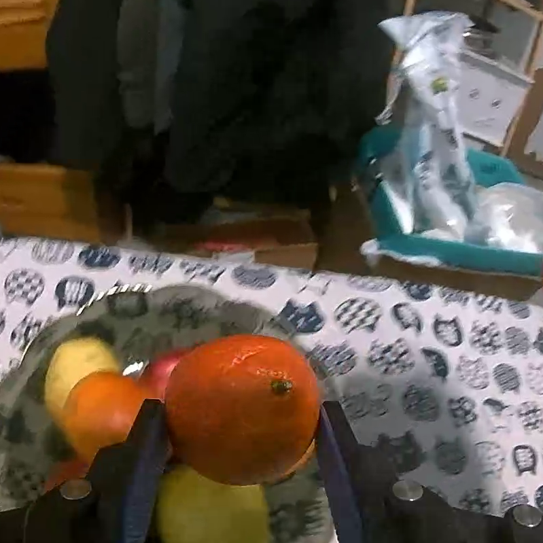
distance the lemon at pixel column 77, row 357 to the orange at pixel column 242, row 397:
19.6 centimetres
the orange at pixel column 242, row 397 aperture needed:
4.2 centimetres
camera proximity the orange at pixel column 242, row 397 vs the lemon at pixel column 77, row 357:
the orange
